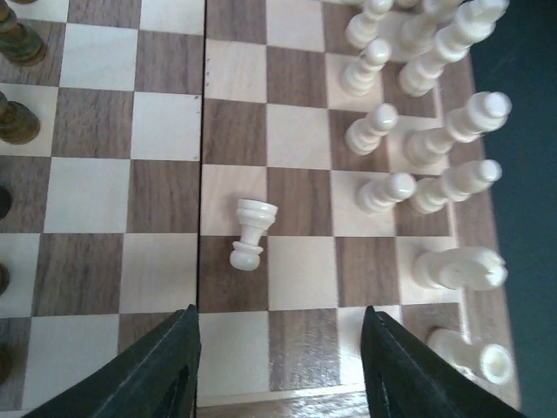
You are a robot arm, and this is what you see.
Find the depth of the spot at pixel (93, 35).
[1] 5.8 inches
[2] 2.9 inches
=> [1] 5.8 inches
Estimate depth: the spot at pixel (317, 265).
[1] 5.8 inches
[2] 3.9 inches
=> [1] 5.8 inches
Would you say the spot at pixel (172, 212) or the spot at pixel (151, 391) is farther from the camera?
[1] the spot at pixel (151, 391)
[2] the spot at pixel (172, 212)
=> [2] the spot at pixel (172, 212)
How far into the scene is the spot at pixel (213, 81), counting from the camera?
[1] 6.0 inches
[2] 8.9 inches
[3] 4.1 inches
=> [1] 6.0 inches
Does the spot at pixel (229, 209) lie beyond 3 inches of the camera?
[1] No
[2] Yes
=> [2] Yes
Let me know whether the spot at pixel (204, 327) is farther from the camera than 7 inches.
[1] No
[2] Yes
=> [1] No
